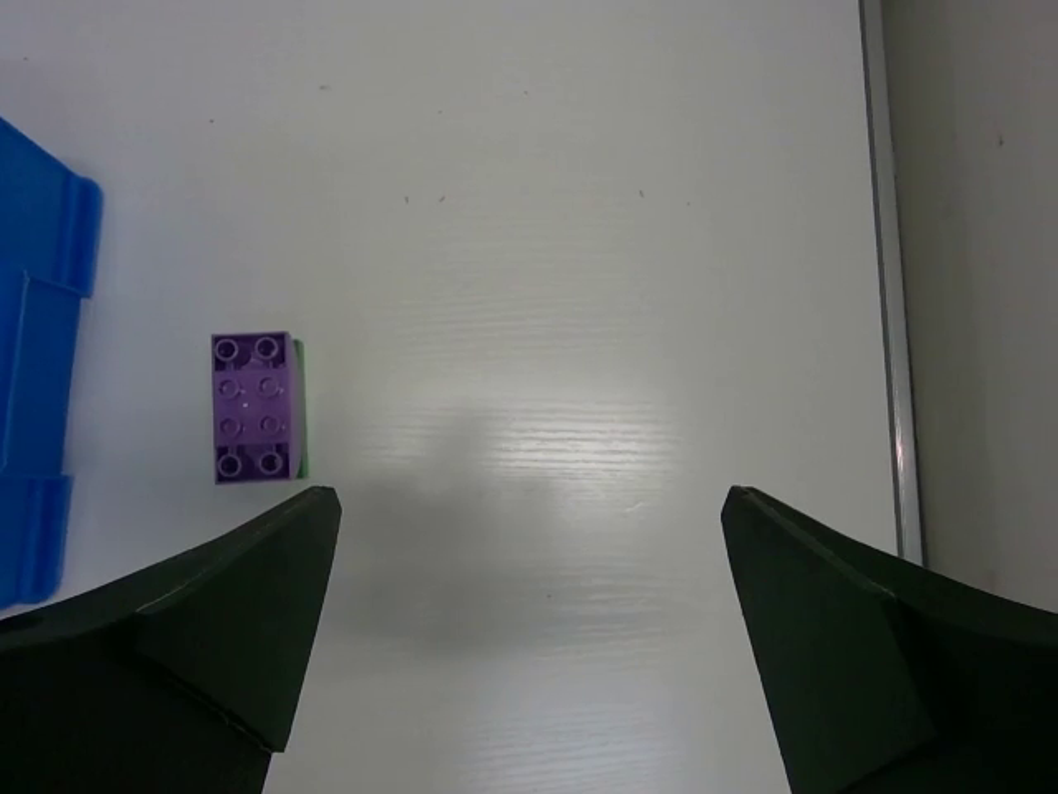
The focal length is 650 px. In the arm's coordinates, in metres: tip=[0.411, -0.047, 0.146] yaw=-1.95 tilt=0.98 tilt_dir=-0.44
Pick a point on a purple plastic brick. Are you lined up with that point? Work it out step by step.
Purple plastic brick: at (258, 404)
Going straight down, the gripper lands at: (499, 493)
Error right in the image ≈ -0.101 m
Error up in the image ≈ 0.036 m
Image right, in the arm's axes = (cos(yaw), sin(yaw)) = (cos(-1.95), sin(-1.95)) = (-0.370, -0.929)
Image up, in the arm's axes = (-sin(yaw), cos(yaw)) = (0.929, -0.370)
Move = error right * image right + error up * image up = -0.101 * (-0.370, -0.929) + 0.036 * (0.929, -0.370) = (0.071, 0.081) m
Target = tip + move = (0.411, -0.047) + (0.071, 0.081) = (0.482, 0.034) m
Length of the move = sqrt(0.071^2 + 0.081^2) = 0.108 m
Lined up (within 0.02 m)? 0.108 >= 0.02, so no
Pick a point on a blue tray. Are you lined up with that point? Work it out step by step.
Blue tray: at (50, 207)
Going straight down, the gripper lands at: (499, 493)
Error right in the image ≈ -0.185 m
Error up in the image ≈ 0.116 m
Image right, in the arm's axes = (cos(yaw), sin(yaw)) = (cos(-1.95), sin(-1.95)) = (-0.370, -0.929)
Image up, in the arm's axes = (-sin(yaw), cos(yaw)) = (0.929, -0.370)
Move = error right * image right + error up * image up = -0.185 * (-0.370, -0.929) + 0.116 * (0.929, -0.370) = (0.176, 0.129) m
Target = tip + move = (0.411, -0.047) + (0.176, 0.129) = (0.587, 0.082) m
Length of the move = sqrt(0.176^2 + 0.129^2) = 0.218 m
Lined up (within 0.02 m)? 0.218 >= 0.02, so no
